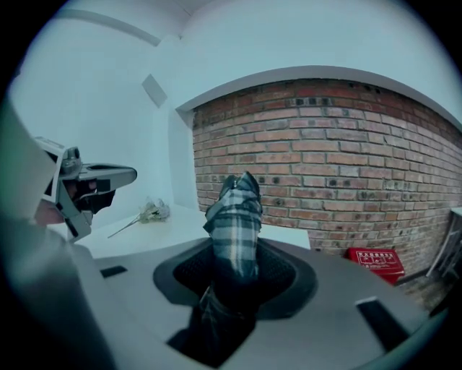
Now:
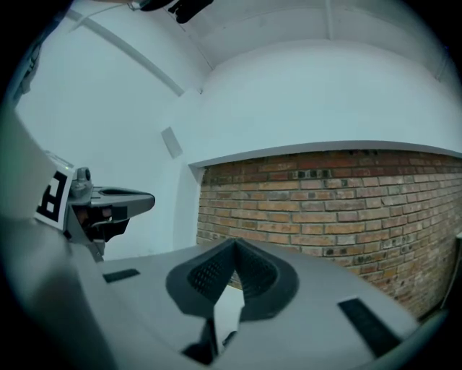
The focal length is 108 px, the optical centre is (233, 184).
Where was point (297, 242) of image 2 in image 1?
[299, 171]
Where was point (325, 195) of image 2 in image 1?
[325, 123]
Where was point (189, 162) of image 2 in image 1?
[176, 106]
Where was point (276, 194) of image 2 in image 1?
[274, 123]
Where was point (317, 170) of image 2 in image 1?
[317, 97]
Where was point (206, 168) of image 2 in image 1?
[195, 111]
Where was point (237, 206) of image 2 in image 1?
[233, 141]
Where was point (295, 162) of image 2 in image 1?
[292, 89]
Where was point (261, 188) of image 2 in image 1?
[257, 119]
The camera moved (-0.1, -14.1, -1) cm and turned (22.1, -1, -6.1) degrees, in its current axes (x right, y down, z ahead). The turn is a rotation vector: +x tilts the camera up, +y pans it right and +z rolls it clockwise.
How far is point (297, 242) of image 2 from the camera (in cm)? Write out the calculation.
Same point in image 1: (299, 171)
Lens distortion: too large to triangulate
Depth by eye ≈ 48.7 cm
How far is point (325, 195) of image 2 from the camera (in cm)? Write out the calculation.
Same point in image 1: (325, 123)
Lens distortion: too large to triangulate
Depth by eye ≈ 47.5 cm
